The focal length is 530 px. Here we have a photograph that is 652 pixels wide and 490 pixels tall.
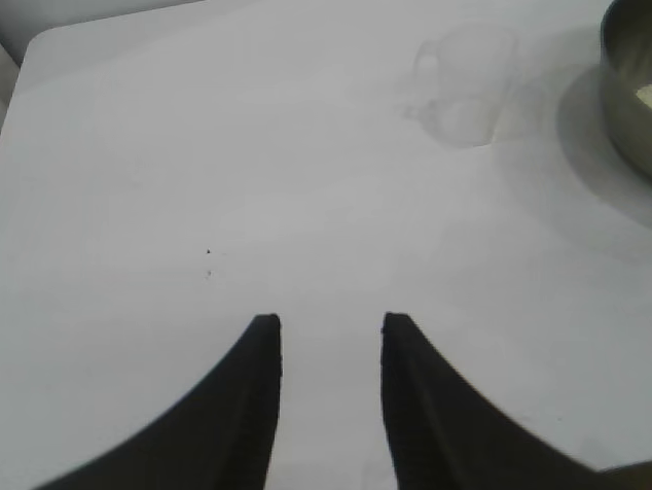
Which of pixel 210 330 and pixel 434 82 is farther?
pixel 434 82

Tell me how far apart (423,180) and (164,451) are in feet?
1.257

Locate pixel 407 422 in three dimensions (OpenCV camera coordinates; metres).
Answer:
(0.015, 0.032, 0.096)

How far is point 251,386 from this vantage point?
0.088 meters

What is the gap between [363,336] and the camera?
362 mm

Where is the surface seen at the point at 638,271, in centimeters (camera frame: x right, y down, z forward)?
(21.8, 1.8, 37.3)

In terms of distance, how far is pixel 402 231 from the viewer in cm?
40.6

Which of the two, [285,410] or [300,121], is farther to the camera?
[300,121]

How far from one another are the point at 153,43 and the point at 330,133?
23.5 cm

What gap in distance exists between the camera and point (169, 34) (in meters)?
0.563

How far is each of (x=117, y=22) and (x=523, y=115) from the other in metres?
0.439

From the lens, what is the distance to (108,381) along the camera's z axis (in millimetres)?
359

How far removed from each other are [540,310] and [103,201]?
350mm

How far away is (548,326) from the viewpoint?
13.99 inches

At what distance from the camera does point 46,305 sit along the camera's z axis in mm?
395

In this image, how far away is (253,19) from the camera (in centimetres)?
56.7

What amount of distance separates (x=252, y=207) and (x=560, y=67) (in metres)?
0.314

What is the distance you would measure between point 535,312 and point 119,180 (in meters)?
0.346

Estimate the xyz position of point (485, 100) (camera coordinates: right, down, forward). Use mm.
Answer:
(130, -118, 430)

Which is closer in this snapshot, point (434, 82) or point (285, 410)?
point (285, 410)

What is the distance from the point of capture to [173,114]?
1.626ft
